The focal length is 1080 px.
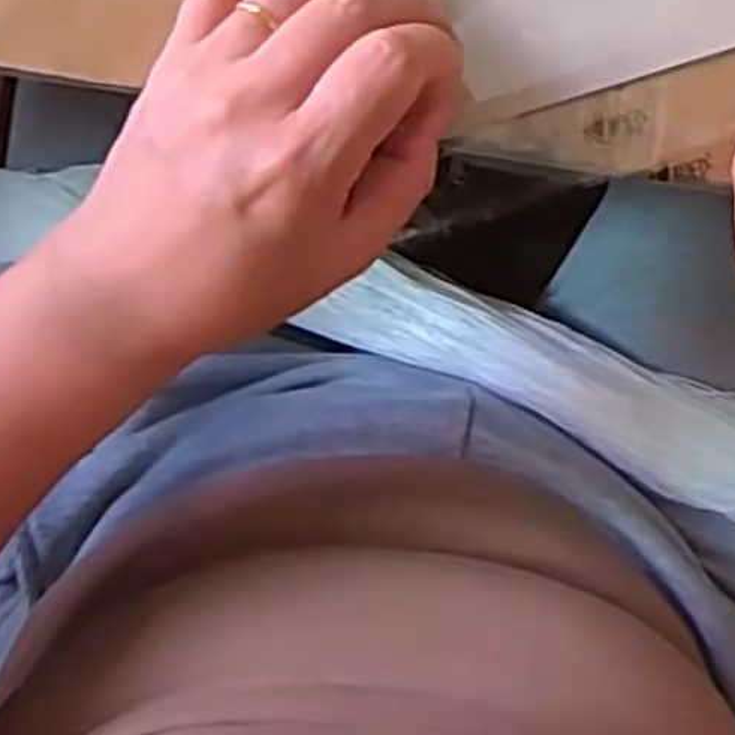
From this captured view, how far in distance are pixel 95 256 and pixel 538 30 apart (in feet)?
0.49

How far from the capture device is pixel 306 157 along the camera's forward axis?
276 mm

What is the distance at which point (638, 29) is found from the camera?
0.33 m

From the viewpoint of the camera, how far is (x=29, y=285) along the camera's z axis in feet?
1.04

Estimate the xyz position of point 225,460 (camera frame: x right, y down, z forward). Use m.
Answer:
(-0.054, 0.034, 0.446)

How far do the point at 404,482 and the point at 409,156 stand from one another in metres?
0.15

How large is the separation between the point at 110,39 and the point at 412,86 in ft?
0.35

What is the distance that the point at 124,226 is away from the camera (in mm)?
303

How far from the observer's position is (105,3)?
0.33 metres

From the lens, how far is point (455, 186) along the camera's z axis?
1.112ft

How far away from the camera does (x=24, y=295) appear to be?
31.6 centimetres

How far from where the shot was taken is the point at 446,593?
37.3 centimetres

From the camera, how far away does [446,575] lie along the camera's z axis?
38.0cm

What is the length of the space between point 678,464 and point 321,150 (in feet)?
0.81

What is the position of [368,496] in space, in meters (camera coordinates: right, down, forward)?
(0.002, 0.048, 0.431)

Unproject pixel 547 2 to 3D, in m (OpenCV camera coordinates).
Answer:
(0.057, -0.117, 0.331)

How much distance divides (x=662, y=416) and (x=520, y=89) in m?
0.18
